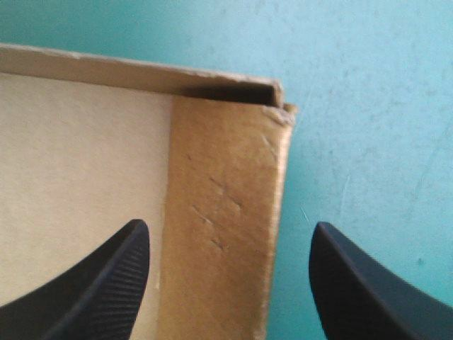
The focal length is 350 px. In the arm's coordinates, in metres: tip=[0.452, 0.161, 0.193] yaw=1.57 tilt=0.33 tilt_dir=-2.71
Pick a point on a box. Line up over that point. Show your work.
Box: at (110, 142)
Spot straight below the gripper: (249, 194)
Gap right in the image ≈ -0.090 m
Gap up in the image ≈ 0.031 m
Image right, in the arm's axes = (cos(yaw), sin(yaw)) = (cos(1.57), sin(1.57)) = (0.001, 1.000)
Image up, in the arm's axes = (-sin(yaw), cos(yaw)) = (-1.000, 0.001)
Move = gap right × image right + gap up × image up = -0.090 × (0.001, 1.000) + 0.031 × (-1.000, 0.001) = (-0.031, -0.090) m
New position = tip + move = (0.452, 0.161) + (-0.031, -0.090) = (0.421, 0.071) m
Distance to move = √((-0.031)² + (-0.090)²) = 0.095 m
Lined up already (within 0.02 m)? 0.095 ≥ 0.02, so no
